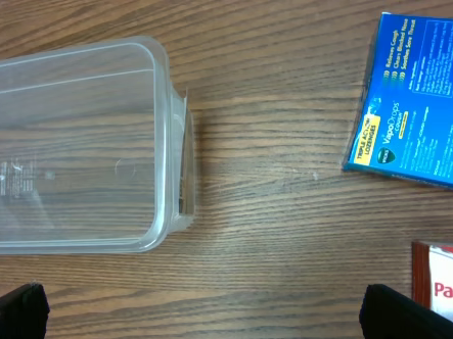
By how much, and which way, is the container at (72, 115) off to the side of the gripper?
A) 12.9 cm right
B) 12.9 cm left
B)
Quick check: fingertips to the container at (72, 115), along the approach axis, how far?
A) 12.4 cm
B) 25.4 cm
B)
need to line up on the blue box at (440, 61), how much each way
A) 16.1 cm left / 5.3 cm up
B) 16.1 cm left / 5.3 cm down
C) 16.1 cm right / 5.3 cm down
D) 16.1 cm right / 5.3 cm up
D)
Going 30 cm along the direction the fingers point: short of the blue box at (440, 61) still?
A) Yes
B) No
B)
